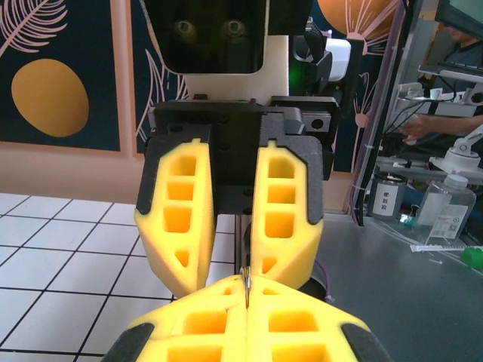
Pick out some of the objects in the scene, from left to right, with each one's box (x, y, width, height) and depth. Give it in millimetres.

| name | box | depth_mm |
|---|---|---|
| clear plastic bottle | [413, 174, 63, 70] | 656 |
| green cap | [461, 247, 22, 22] | 623 |

